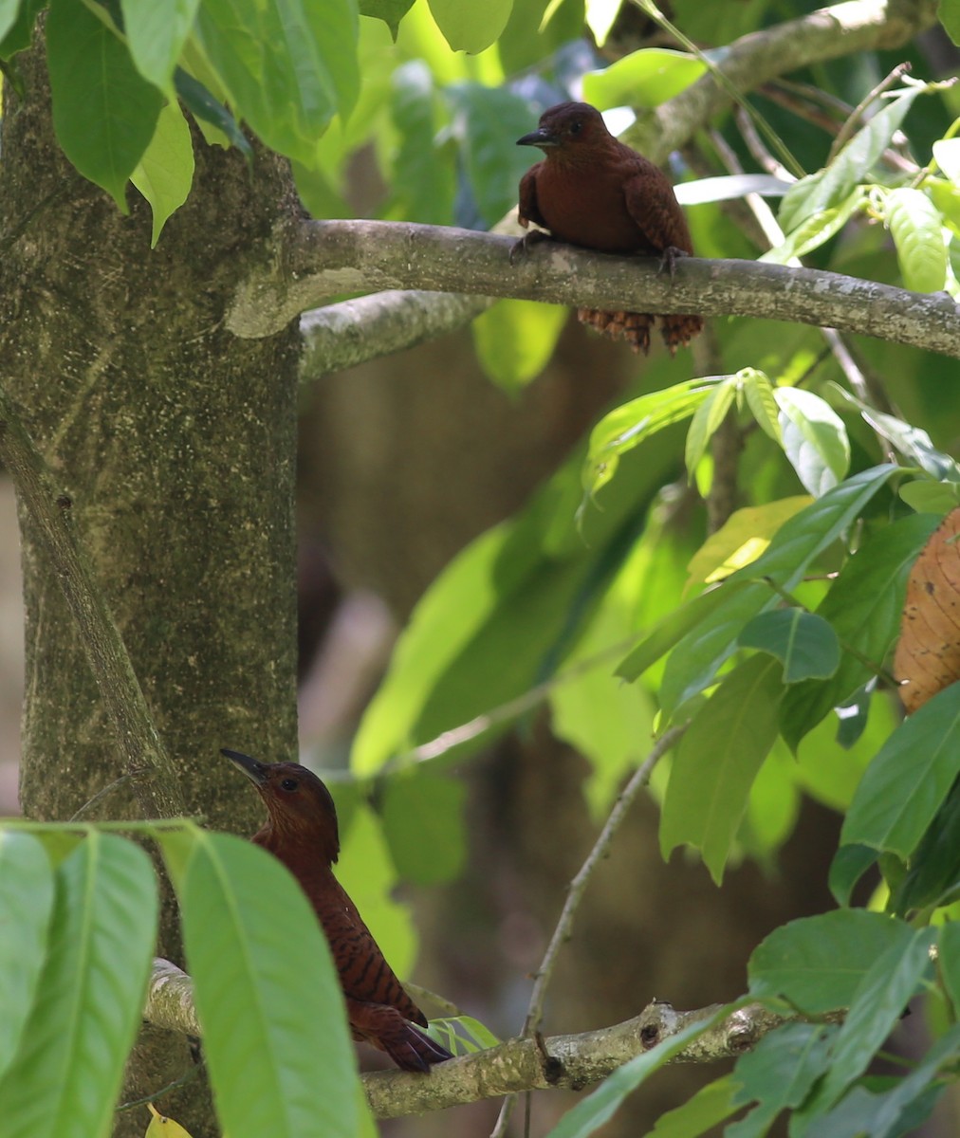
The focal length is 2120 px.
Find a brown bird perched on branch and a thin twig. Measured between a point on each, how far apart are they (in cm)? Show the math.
Brown bird perched on branch: pixel (337, 911), depth ≈ 145.6 cm
Thin twig: pixel (589, 871), depth ≈ 147.9 cm
Difference in the image plane ≈ 17.6 cm
Depth difference = 147.9 − 145.6 = 2.3 cm
Total distance = √(difference in the image plane² + depth difference²) = √(17.6² + 2.3²) = 17.7 cm
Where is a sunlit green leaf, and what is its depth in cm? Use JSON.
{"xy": [859, 619], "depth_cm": 134.0}
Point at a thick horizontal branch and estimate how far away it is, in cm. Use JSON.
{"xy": [512, 1054], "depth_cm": 121.7}
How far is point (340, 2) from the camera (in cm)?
107.7
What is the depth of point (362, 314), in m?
1.674
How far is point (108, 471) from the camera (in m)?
1.471
